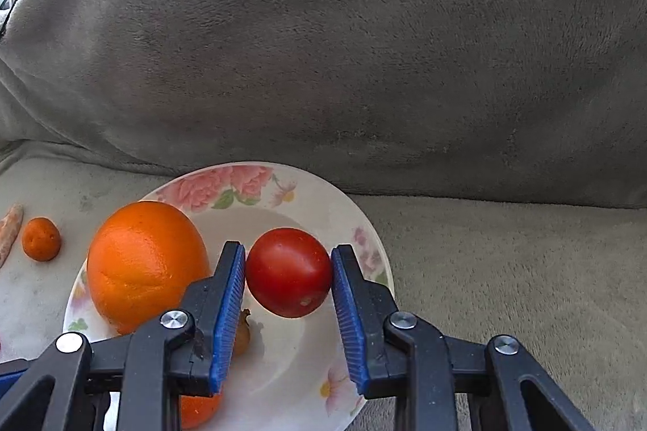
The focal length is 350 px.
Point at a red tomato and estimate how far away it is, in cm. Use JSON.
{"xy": [289, 268], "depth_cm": 10.8}
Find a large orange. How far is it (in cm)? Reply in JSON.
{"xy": [147, 251], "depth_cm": 14.2}
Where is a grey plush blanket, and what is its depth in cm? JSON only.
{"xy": [469, 9], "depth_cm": 11.1}
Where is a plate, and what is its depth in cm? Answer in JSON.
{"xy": [289, 394], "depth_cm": 12.7}
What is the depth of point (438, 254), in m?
0.17
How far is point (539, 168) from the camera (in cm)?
15.1
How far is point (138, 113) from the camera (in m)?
0.22
